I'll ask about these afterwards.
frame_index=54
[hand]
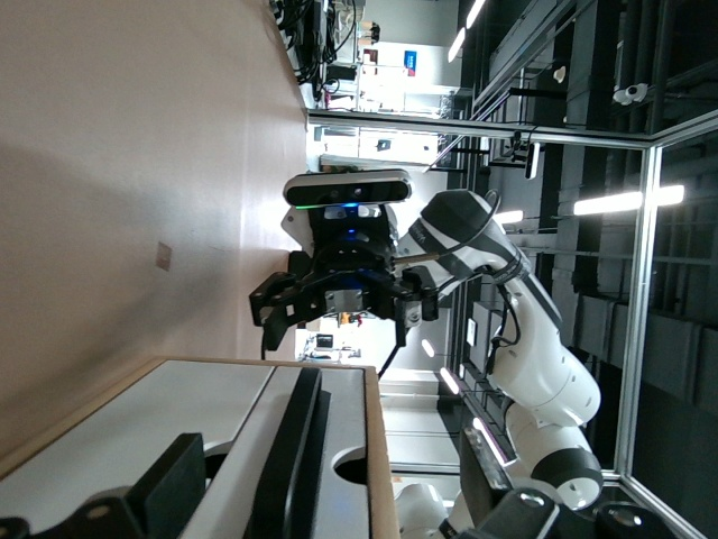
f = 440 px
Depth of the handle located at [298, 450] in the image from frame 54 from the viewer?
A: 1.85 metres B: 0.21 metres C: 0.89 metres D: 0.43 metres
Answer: B
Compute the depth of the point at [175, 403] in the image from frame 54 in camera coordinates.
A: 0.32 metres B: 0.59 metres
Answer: A
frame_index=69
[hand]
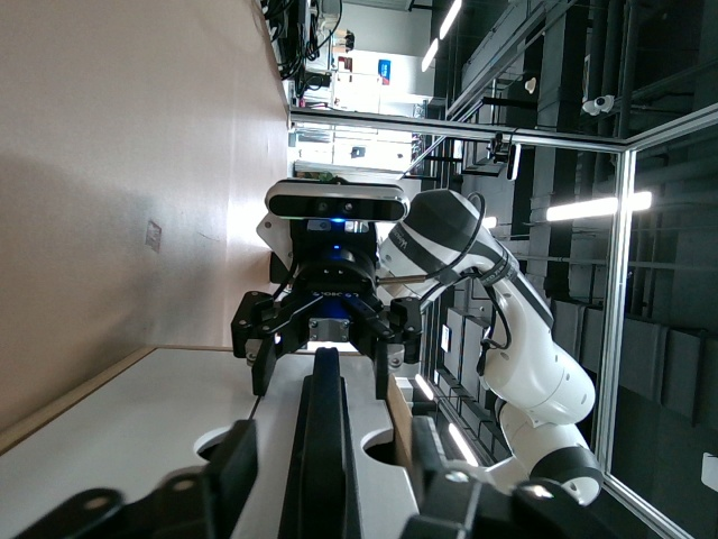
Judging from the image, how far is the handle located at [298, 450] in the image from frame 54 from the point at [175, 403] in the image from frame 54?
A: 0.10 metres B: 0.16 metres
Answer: B
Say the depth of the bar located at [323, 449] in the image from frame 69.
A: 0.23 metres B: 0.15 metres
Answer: B
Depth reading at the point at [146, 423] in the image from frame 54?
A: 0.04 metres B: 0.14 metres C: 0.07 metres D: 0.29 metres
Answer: D
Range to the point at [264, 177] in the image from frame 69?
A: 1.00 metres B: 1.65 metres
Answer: A
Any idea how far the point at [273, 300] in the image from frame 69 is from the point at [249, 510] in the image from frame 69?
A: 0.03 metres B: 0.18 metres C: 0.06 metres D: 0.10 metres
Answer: B
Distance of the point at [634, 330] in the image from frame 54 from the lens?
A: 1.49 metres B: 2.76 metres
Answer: A
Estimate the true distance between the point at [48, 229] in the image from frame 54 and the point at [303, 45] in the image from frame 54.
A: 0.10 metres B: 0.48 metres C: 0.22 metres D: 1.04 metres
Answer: D
